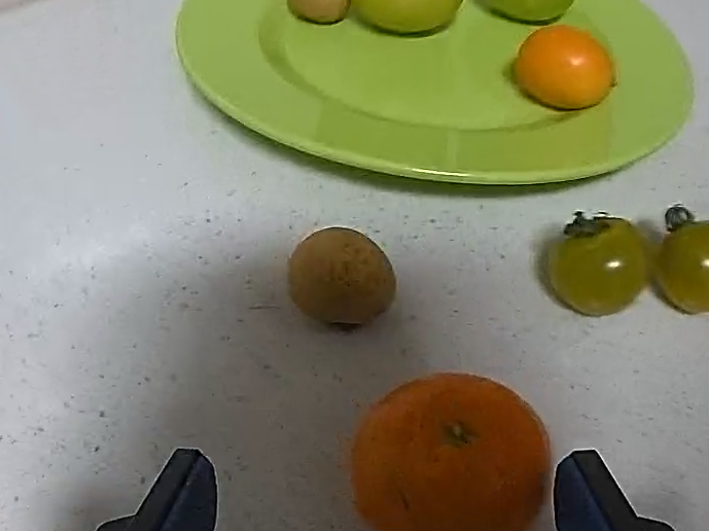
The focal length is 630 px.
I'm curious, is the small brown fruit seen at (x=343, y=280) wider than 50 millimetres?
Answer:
No
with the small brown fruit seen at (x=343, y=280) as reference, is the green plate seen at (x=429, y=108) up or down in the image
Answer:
up
